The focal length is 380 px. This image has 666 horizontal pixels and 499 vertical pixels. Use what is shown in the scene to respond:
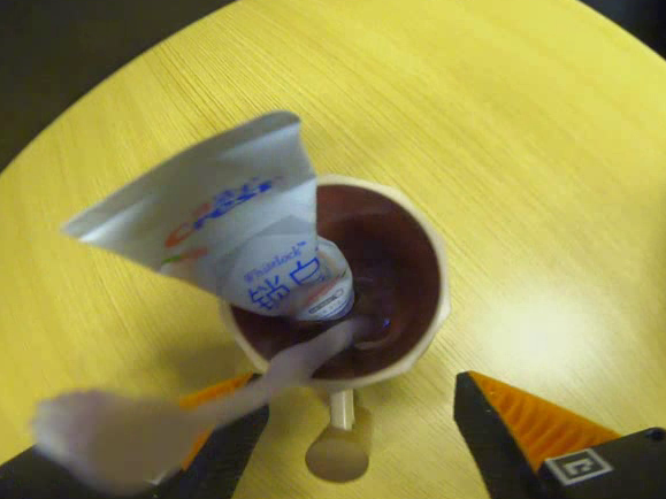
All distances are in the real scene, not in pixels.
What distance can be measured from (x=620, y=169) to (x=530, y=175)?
0.282 feet

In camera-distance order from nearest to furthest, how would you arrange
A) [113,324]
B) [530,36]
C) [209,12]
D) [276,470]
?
[276,470], [113,324], [530,36], [209,12]

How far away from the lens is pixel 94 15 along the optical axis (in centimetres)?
20.5

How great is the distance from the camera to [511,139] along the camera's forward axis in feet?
0.81

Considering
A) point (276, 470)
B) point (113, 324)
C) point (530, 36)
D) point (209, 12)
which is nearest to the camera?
point (276, 470)

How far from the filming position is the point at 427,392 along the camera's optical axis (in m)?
0.21

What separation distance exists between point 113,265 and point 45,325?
0.10m

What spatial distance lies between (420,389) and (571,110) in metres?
0.27

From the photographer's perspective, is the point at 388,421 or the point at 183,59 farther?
the point at 183,59

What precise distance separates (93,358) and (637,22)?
3.056ft

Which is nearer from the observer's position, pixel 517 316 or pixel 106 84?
pixel 517 316

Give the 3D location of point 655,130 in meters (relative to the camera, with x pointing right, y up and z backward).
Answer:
(0.288, 0.118, -0.233)

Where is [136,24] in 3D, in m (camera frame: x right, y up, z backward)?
(-0.188, 0.228, -0.254)

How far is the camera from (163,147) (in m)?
0.28

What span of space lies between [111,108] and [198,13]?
5.54 inches

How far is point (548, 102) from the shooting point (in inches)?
9.90

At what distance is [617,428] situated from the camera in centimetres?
17.9

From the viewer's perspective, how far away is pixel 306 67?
285mm

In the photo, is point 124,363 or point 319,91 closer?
point 124,363

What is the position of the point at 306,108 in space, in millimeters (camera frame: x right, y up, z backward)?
(-21, 120, -272)

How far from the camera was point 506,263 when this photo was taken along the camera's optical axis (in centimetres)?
22.2

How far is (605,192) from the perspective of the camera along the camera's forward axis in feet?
0.74

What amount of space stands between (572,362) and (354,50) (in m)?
0.32
